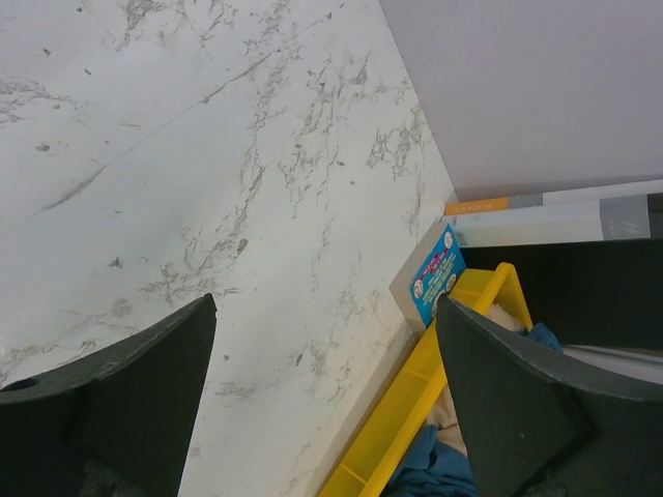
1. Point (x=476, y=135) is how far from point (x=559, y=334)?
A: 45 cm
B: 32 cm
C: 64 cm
B
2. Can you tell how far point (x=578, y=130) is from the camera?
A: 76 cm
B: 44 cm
B
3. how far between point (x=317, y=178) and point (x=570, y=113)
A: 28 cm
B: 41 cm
A
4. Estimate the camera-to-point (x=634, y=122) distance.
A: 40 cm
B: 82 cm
A
